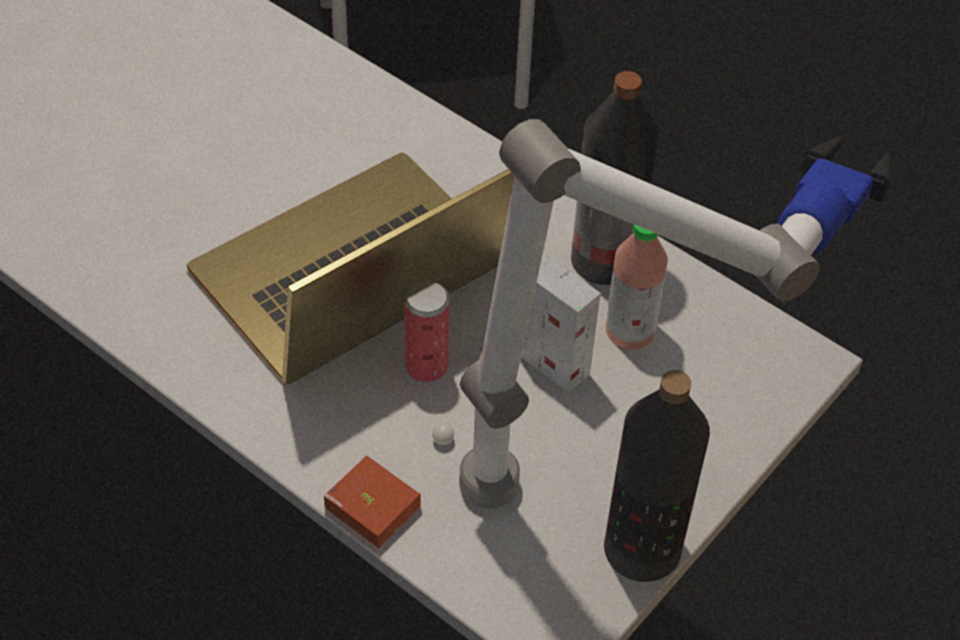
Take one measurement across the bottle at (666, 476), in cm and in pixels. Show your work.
Actual size ≈ 8.6 cm
Edge pixels: (616, 468), (698, 482)
Size in the image = √((698 - 616)² + (482 - 468)²) = 83 px
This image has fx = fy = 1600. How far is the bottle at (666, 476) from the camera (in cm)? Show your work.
Depth = focal length × actual size / size in the image = 1600 × 8.6 / 83 = 165.8 cm
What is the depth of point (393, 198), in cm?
211.8
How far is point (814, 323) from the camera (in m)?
3.084
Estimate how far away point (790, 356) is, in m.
1.984
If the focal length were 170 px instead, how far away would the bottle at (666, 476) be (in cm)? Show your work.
Depth = focal length × actual size / size in the image = 170 × 8.6 / 83 = 17.6 cm
